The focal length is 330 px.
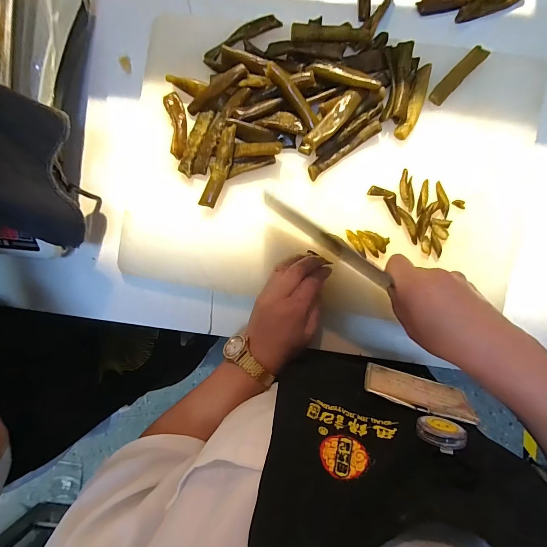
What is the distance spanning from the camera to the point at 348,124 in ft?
1.229

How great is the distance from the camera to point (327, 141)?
0.375 metres

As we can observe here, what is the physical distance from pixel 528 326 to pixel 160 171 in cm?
48.3

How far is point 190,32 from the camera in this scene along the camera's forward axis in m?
0.439

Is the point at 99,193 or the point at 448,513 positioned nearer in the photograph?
the point at 448,513

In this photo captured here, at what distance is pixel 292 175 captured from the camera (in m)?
0.392

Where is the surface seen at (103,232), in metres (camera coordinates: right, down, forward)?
(-0.223, -0.052, 0.442)

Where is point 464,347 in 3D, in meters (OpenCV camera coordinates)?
(0.153, 0.059, 0.250)

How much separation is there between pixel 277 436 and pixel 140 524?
0.328 feet

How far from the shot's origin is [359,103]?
14.73 inches

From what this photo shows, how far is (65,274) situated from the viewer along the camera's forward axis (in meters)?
0.429

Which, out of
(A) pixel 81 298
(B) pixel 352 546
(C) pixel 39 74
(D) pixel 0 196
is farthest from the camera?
(A) pixel 81 298

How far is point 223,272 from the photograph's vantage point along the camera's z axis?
401 mm

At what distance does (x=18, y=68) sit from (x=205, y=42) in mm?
213

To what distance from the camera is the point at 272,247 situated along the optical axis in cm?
39.7

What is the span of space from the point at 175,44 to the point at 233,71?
0.377ft

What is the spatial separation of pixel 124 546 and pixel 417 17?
58.5 centimetres

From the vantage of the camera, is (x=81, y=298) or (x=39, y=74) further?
(x=81, y=298)

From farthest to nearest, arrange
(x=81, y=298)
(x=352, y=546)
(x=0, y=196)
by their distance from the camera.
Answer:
(x=81, y=298), (x=0, y=196), (x=352, y=546)

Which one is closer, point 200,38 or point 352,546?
point 352,546

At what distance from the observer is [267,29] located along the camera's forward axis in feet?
1.315

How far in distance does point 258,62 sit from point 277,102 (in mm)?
48

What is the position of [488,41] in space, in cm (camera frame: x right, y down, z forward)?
(26.3, -28.1, 40.5)
